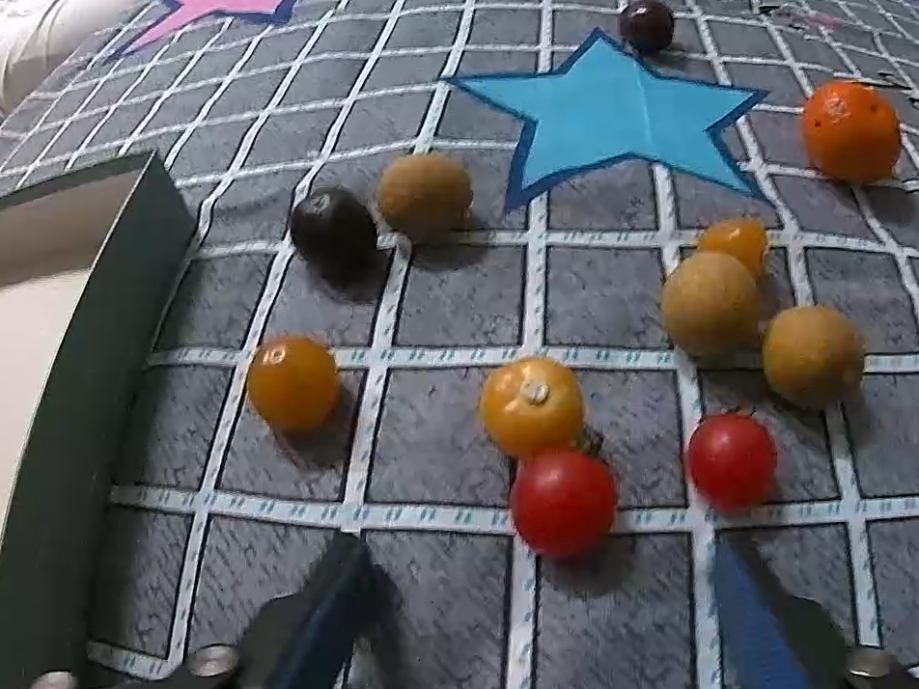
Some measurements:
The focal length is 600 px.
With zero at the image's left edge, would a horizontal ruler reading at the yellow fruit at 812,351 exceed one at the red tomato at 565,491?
yes
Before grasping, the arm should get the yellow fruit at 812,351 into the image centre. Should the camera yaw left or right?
right
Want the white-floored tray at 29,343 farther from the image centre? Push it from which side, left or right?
right
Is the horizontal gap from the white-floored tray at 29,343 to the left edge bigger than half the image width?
no
